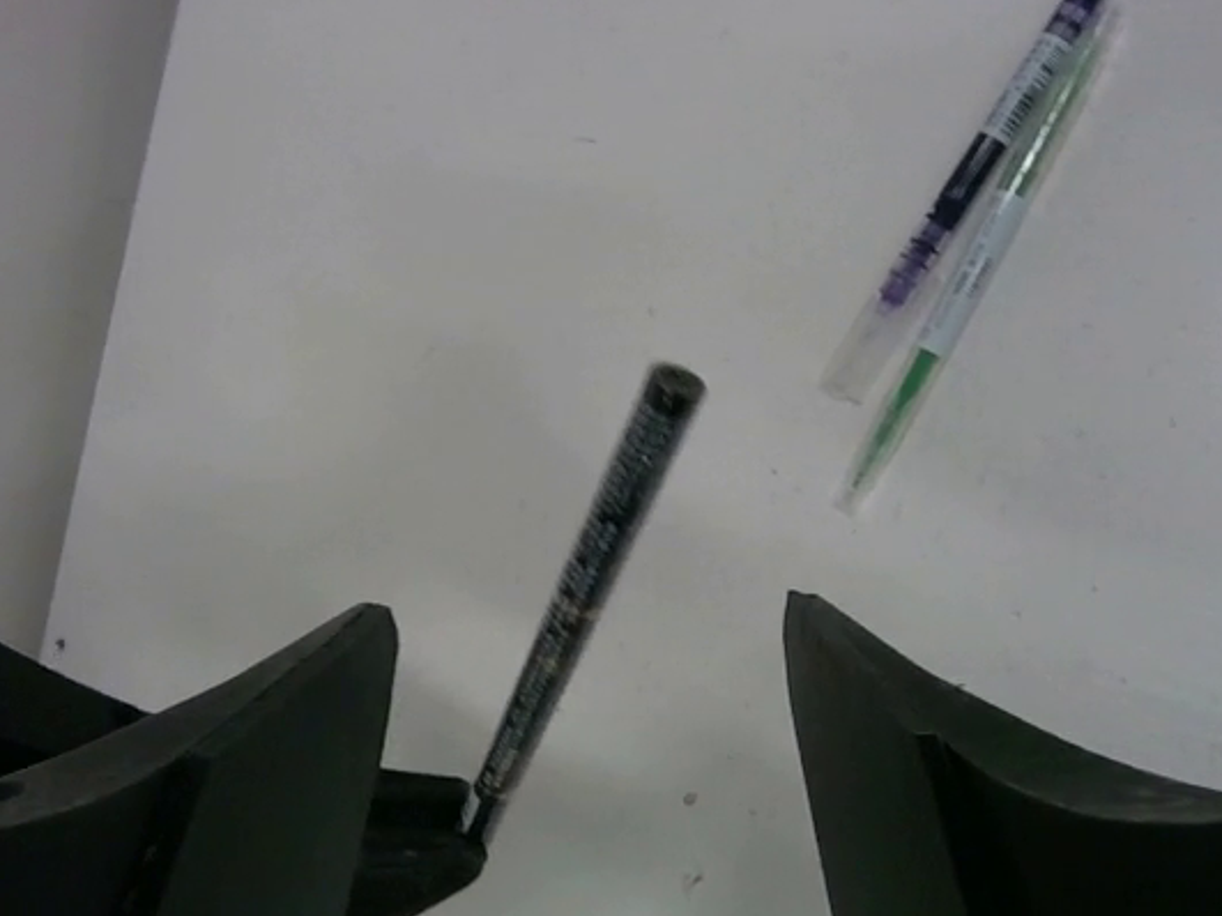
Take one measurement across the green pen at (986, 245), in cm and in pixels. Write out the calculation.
Physical size ≈ 14.8 cm
Edges: (853, 505), (1101, 24)
Apparent size = sqrt((1101 - 853)^2 + (505 - 24)^2) = 541 px
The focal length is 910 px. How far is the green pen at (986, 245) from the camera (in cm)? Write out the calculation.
Distance = focal length * physical size / apparent size = 910 * 14.8 / 541 = 24.9 cm
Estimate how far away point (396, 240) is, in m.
0.428
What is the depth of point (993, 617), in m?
0.254
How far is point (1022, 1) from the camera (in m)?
0.259
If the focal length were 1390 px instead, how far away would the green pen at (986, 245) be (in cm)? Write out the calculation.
Distance = focal length * physical size / apparent size = 1390 * 14.8 / 541 = 38.0 cm
